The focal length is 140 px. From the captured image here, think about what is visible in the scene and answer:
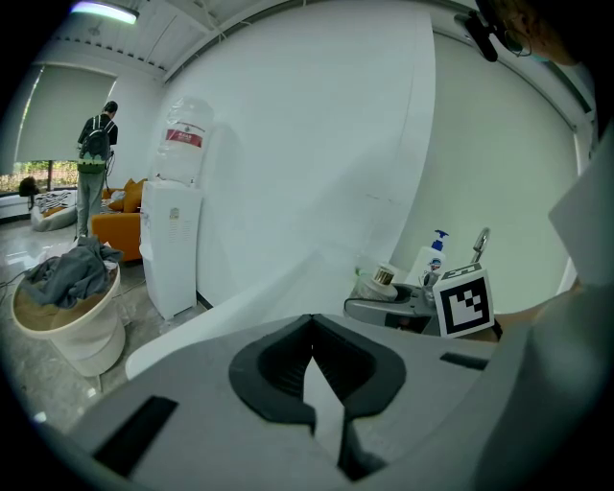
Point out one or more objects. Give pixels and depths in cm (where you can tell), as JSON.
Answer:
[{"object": "bottle", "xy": [381, 281], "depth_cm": 20.1}, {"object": "water dispenser", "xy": [173, 240]}]

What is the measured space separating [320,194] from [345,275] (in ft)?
0.97

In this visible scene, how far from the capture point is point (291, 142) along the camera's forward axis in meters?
0.52

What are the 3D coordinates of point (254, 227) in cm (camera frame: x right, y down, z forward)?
(-23.9, -7.7, 63.1)

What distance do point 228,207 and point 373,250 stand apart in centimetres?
69.4

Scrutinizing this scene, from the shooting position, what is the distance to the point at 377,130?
0.40m

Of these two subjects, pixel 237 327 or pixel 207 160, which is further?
pixel 207 160

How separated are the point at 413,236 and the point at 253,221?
2.307 ft

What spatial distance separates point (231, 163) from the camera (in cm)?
64.1

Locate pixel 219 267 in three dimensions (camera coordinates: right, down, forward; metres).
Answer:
(-0.519, 0.131, 0.771)

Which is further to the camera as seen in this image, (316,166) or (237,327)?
(316,166)

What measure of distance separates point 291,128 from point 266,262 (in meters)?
0.59

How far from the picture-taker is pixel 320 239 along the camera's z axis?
20.66 inches

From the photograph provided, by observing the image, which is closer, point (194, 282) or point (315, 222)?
point (315, 222)

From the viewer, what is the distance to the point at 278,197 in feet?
1.86

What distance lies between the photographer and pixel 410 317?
143mm

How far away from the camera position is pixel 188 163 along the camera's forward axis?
596 millimetres

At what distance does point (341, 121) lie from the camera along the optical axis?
0.43 metres
